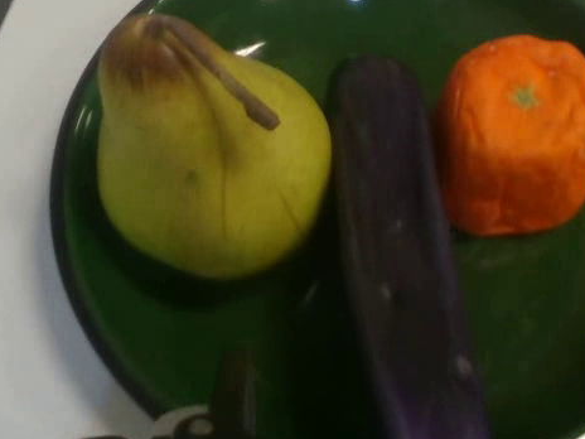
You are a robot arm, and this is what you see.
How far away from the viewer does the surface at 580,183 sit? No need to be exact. Maybe 27 centimetres.
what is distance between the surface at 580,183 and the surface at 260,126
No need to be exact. Looks like 12 centimetres.
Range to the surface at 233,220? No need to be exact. Roughly 23 centimetres.
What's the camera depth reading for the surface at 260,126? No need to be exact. The camera is 22 centimetres from the surface at 260,126.
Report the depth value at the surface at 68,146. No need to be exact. That's 26 centimetres.
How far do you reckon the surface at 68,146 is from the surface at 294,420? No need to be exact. That's roughly 12 centimetres.
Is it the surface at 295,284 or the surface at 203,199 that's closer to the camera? Going with the surface at 203,199.
